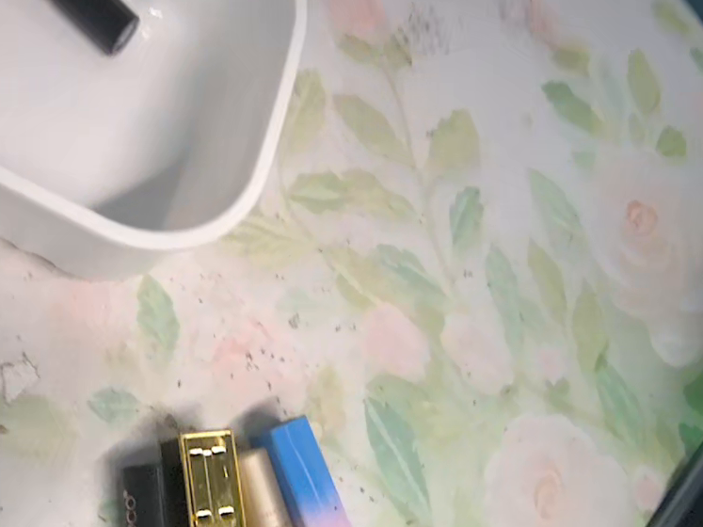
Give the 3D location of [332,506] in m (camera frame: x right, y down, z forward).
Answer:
(-0.010, 0.088, 0.250)

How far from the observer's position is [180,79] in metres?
0.29

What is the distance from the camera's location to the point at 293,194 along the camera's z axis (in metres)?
0.31

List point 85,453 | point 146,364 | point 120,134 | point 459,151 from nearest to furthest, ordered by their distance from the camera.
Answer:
point 85,453
point 146,364
point 120,134
point 459,151

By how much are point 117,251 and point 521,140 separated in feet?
0.95

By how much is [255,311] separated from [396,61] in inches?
6.89

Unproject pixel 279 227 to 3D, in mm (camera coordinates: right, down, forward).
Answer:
(-36, -15, 300)

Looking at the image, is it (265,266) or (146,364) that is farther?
(265,266)

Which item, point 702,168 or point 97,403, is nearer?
point 97,403

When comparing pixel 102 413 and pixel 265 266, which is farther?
pixel 265 266

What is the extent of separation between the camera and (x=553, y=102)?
0.46 m

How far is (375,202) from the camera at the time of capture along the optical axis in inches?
13.39

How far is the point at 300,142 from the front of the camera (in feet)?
1.06

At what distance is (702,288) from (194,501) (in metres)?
0.37

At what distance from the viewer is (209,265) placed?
271mm

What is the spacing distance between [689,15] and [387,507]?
1.538ft

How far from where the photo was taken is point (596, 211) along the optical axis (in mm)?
443

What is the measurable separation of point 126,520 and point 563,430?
0.769 ft

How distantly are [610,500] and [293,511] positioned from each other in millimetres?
194

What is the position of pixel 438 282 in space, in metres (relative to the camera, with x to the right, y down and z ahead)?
(0.037, 0.010, 0.348)

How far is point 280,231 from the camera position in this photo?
0.30m

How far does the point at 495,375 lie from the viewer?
352mm

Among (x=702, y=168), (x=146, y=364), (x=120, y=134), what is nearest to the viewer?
(x=146, y=364)
